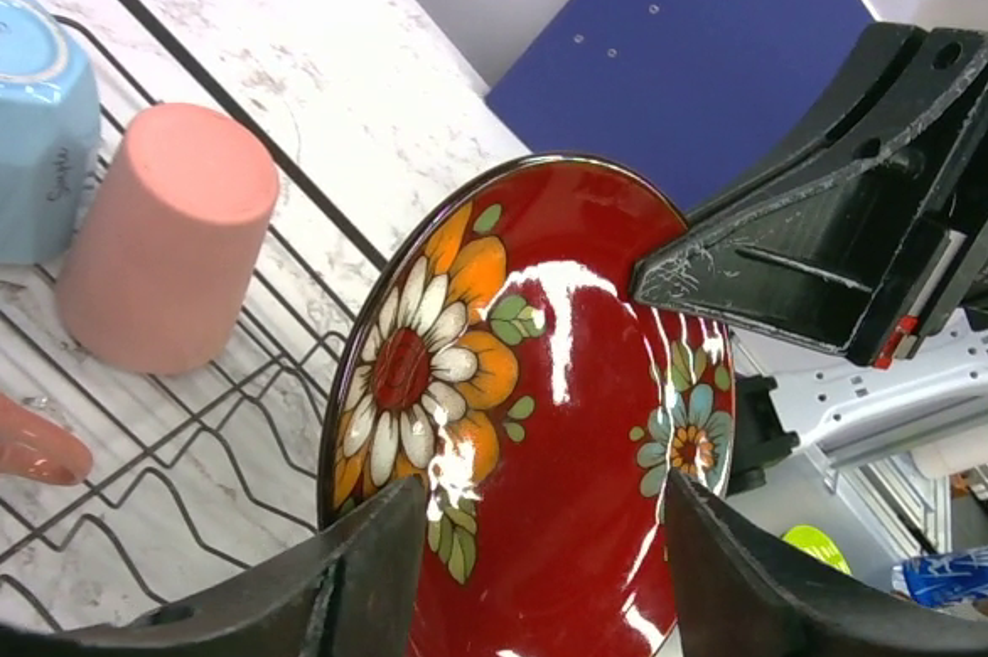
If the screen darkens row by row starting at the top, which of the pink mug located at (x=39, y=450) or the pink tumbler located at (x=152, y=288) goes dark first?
the pink tumbler

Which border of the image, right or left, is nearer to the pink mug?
left

